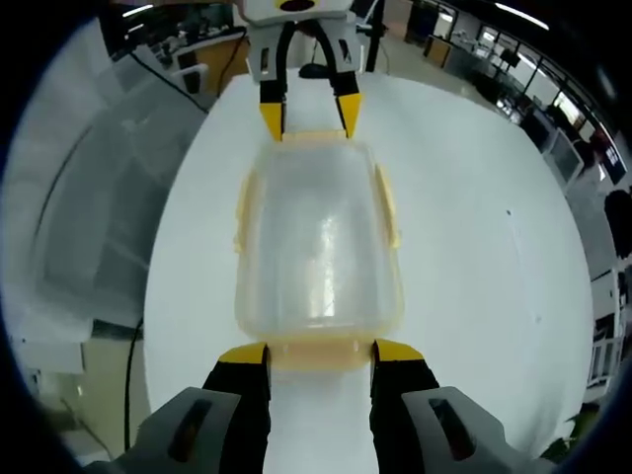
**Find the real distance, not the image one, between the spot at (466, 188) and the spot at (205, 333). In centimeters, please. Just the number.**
43.1

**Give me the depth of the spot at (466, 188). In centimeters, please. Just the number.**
28.4

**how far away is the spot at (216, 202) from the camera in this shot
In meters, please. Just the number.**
0.252

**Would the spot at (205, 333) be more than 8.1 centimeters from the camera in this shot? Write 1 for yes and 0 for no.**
1

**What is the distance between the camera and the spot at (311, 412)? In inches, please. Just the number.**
6.3

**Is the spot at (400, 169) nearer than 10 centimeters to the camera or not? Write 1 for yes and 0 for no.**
0

